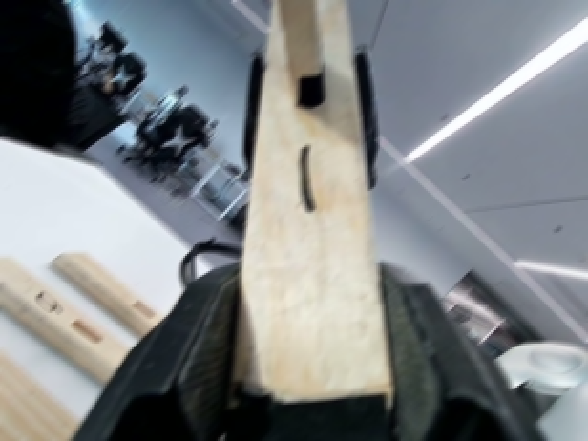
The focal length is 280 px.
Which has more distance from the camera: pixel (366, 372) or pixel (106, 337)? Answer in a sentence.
Between pixel (106, 337) and pixel (366, 372), the object deeper in the scene is pixel (106, 337).
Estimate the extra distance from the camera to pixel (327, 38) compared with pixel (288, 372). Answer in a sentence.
Taking pixel (288, 372) as the reference, pixel (327, 38) is farther away by 2.0 inches.
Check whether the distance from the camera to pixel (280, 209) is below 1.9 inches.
No
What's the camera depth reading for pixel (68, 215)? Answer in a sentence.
From where the picture was taken, pixel (68, 215) is about 17.2 inches away.
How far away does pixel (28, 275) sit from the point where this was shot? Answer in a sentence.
Relative to the camera, pixel (28, 275) sits at a depth of 11.0 inches.
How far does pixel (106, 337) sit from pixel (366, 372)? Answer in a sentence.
The 3D distance between pixel (366, 372) and pixel (106, 337) comes to 12.8 inches.
